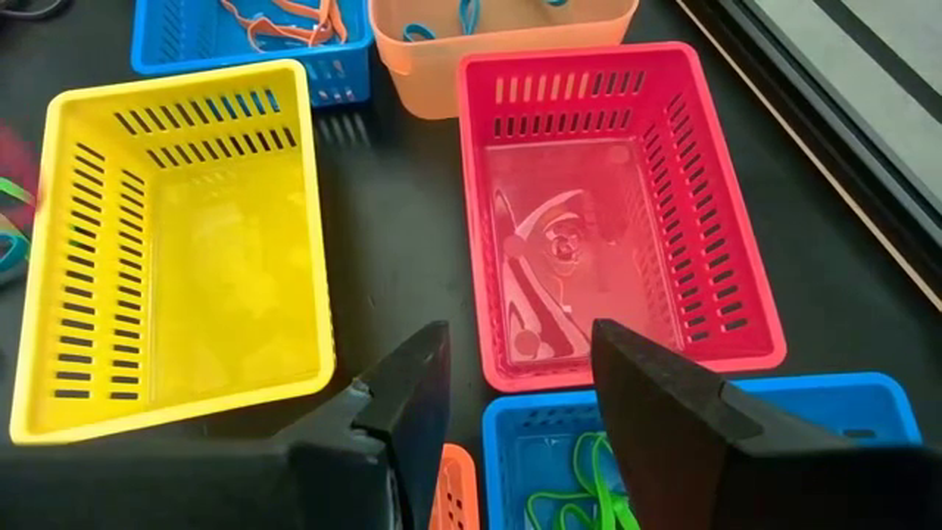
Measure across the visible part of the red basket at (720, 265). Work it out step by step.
Physical size ≈ 11.5 cm
Opposite edges: (468, 227), (742, 201)
Size in the image = sqrt((742 - 468)^2 + (227 - 201)^2) = 275 px
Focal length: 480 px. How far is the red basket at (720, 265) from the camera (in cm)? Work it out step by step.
Distance from the camera = focal length * physical size / size in the image = 480 * 11.5 / 275 = 20.1 cm
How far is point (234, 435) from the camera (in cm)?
22.2
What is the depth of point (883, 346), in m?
0.236
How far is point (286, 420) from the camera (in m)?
0.224
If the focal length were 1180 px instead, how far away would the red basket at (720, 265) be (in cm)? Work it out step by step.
Distance from the camera = focal length * physical size / size in the image = 1180 * 11.5 / 275 = 49.3 cm
